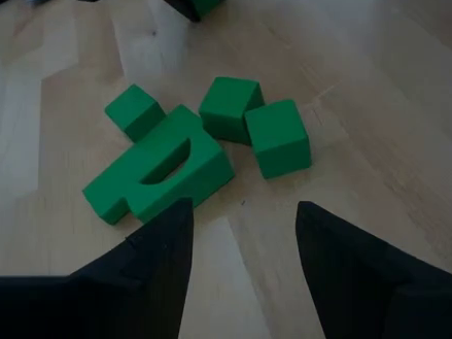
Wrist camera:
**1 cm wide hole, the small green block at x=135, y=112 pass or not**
no

